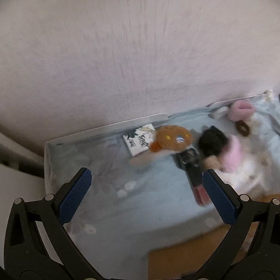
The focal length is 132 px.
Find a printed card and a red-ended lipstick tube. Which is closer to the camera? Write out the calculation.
Printed card: at (138, 141), depth ~ 27.4 cm
Red-ended lipstick tube: at (194, 176), depth ~ 22.8 cm
Comparison: 22.8 < 27.4
Closer: red-ended lipstick tube
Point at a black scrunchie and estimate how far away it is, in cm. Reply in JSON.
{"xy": [210, 140], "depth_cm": 23.6}
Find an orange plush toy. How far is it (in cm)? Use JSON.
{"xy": [172, 136], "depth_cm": 23.0}
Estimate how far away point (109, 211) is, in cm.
21.6
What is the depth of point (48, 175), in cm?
21.3
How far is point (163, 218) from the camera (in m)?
0.21
